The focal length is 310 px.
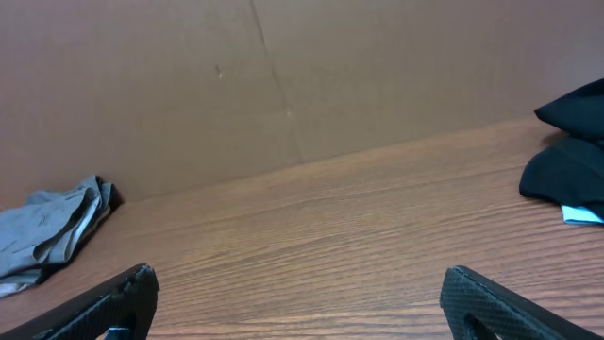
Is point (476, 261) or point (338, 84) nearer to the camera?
point (476, 261)

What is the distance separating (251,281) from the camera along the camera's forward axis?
380mm

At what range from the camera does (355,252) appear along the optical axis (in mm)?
372

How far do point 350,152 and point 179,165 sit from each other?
379 mm

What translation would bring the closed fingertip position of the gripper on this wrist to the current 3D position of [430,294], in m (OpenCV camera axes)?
(0.126, 0.085, 0.195)

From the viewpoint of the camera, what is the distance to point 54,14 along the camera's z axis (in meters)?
0.550

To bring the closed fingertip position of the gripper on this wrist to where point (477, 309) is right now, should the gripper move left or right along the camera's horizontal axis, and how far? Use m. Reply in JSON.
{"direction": "right", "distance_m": 0.046}

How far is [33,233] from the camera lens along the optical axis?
0.582m

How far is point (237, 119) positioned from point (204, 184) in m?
0.184

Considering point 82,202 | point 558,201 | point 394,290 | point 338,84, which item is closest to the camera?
point 394,290

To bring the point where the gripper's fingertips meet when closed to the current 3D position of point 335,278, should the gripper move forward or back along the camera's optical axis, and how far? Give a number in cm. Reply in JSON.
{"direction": "forward", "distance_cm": 25.1}

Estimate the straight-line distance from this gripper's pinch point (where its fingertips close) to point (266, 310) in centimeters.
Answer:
26.8

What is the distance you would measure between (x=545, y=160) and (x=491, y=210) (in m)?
0.095

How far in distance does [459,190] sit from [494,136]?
0.177 m

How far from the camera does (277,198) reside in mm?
549

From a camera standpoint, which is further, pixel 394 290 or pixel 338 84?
pixel 338 84

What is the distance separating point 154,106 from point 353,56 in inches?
16.05

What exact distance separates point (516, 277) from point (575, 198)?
0.416 ft

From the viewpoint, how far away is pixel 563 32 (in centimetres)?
49.4

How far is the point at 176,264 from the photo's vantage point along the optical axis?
457 mm

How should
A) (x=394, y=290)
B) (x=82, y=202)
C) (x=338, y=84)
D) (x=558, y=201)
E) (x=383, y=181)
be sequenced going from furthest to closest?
(x=82, y=202) → (x=338, y=84) → (x=383, y=181) → (x=558, y=201) → (x=394, y=290)

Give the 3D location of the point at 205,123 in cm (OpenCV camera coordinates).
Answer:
(-19.4, -9.4, 63.3)

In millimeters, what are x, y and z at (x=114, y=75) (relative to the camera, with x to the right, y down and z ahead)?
(-364, -185, 599)

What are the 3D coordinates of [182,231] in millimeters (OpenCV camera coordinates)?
(-208, 112, 543)

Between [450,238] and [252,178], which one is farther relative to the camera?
[252,178]

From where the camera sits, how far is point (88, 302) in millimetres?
67

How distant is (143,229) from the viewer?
59.7 centimetres
